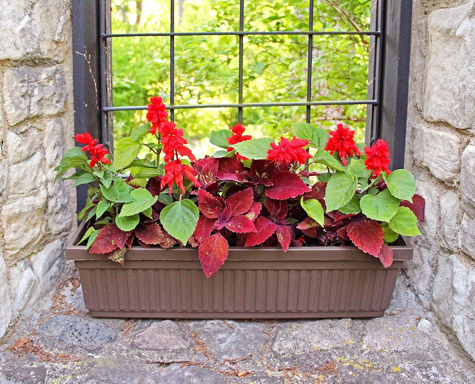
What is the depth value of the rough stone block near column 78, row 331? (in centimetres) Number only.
131

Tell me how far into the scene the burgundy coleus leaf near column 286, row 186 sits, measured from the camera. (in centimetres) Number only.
129

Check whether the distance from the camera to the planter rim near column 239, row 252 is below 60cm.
No

